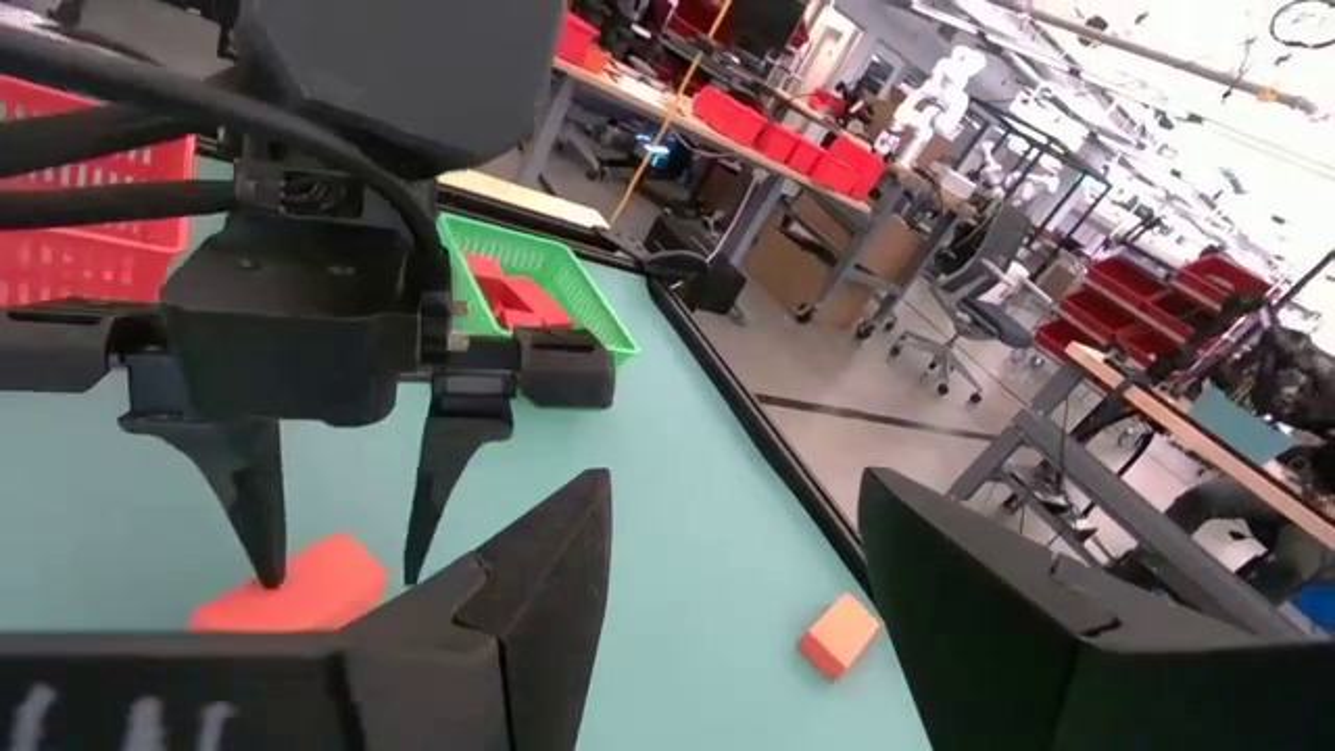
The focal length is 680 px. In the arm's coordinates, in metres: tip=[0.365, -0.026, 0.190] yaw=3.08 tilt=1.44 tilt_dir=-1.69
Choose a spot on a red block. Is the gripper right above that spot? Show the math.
Red block: pixel (293, 589)
Where the gripper would land: below the image
Error right in the image ≈ -0.085 m
Error up in the image ≈ 0.089 m
Image right, in the arm's axes = (cos(yaw), sin(yaw)) = (cos(3.08), sin(3.08)) = (-0.998, 0.062)
Image up, in the arm's axes = (-sin(yaw), cos(yaw)) = (-0.062, -0.998)
Move = error right × image right + error up × image up = -0.085 × (-0.998, 0.062) + 0.089 × (-0.062, -0.998) = (0.079, -0.094) m
Target = tip + move = (0.365, -0.026) + (0.079, -0.094) = (0.444, -0.120) m
Length of the move = √(0.079² + (-0.094)²) = 0.123 m
Lined up (within 0.02 m)? 0.123 ≥ 0.02, so no
